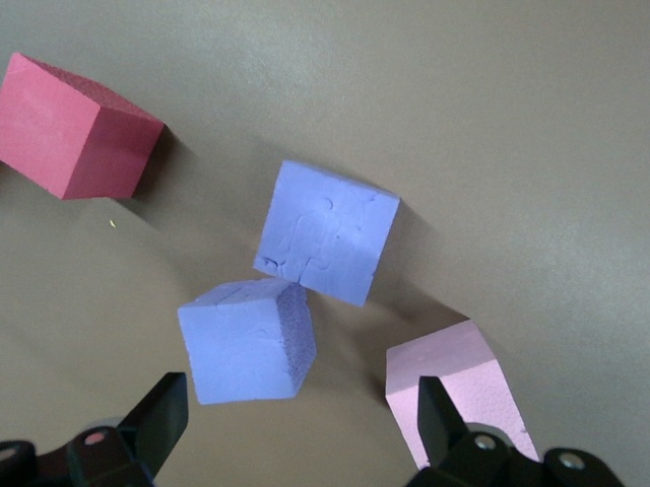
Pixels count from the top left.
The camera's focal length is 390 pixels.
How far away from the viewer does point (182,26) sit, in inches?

10.0 inches

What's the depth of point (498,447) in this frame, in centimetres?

10.2 centimetres

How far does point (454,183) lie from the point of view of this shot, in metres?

0.242 metres

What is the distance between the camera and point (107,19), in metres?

0.263 metres

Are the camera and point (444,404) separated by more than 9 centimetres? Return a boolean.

True

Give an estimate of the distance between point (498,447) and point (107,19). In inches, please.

12.8 inches

